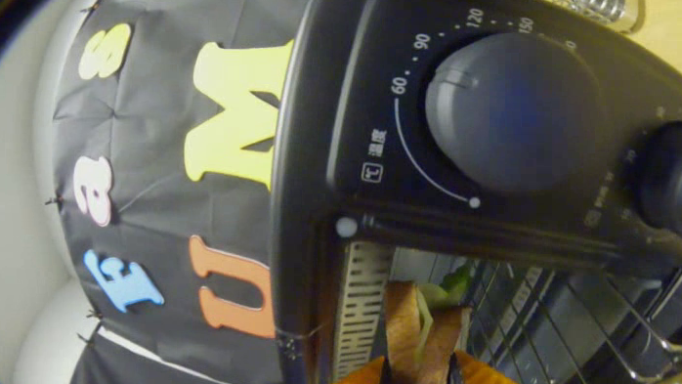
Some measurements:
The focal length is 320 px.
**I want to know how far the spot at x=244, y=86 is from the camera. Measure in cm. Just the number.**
59.3

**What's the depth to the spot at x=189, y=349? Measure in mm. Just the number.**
832

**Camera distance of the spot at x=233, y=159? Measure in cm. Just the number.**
64.0

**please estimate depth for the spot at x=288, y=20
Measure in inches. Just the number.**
20.9

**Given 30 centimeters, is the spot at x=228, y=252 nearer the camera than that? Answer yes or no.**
No

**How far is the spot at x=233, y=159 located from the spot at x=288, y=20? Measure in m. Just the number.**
0.344

